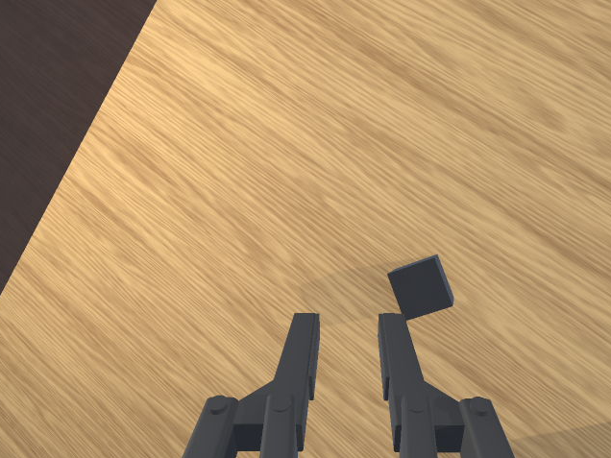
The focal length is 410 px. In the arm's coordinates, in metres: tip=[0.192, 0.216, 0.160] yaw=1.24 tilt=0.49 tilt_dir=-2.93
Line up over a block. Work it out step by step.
Block: at (421, 287)
Going straight down, the gripper lands at: (417, 264)
Gap right in the image ≈ 0.002 m
Gap up in the image ≈ -0.019 m
Image right, in the arm's axes = (cos(yaw), sin(yaw)) = (cos(1.24), sin(1.24)) = (0.325, 0.946)
Image up, in the arm's axes = (-sin(yaw), cos(yaw)) = (-0.946, 0.325)
Move = gap right × image right + gap up × image up = 0.002 × (0.325, 0.946) + (-0.019) × (-0.946, 0.325) = (0.019, -0.004) m
Target = tip + move = (0.192, 0.216) + (0.019, -0.004) = (0.211, 0.212) m
Length of the move = √(0.019² + (-0.004)²) = 0.019 m
Lined up before the move (within 0.02 m)? 0.019 < 0.02, so yes
